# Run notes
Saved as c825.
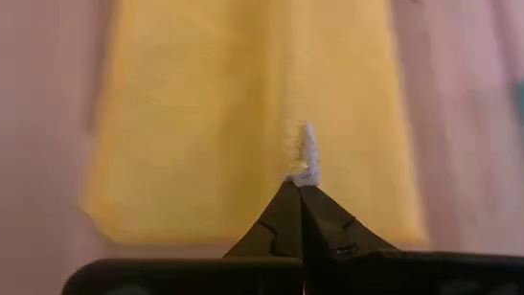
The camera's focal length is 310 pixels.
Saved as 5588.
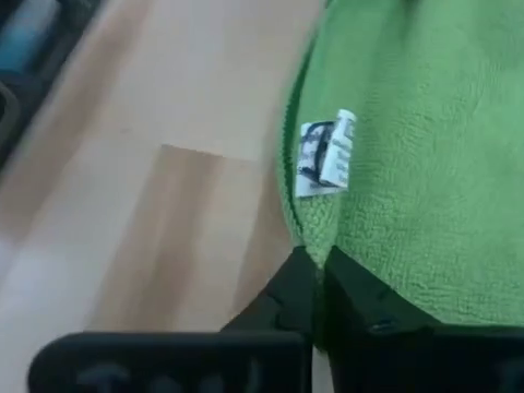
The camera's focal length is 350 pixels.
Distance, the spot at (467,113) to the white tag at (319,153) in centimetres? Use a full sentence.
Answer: The segment joining the spot at (467,113) and the white tag at (319,153) has a length of 6.3 centimeters.
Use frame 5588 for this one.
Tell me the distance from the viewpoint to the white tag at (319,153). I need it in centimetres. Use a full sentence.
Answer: The white tag at (319,153) lies at roughly 11.7 centimeters from the camera.
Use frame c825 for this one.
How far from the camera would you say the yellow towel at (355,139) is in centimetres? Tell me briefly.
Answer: The yellow towel at (355,139) sits 17.3 centimeters from the camera.
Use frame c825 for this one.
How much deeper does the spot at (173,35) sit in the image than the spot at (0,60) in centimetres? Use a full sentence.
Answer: Measured from the camera, the spot at (173,35) sits behind the spot at (0,60) by 3.0 centimeters.
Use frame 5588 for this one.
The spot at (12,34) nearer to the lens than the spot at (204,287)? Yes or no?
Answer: No.
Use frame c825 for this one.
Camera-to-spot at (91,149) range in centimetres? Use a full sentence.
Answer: The spot at (91,149) appears at a camera distance of 11.9 centimeters.
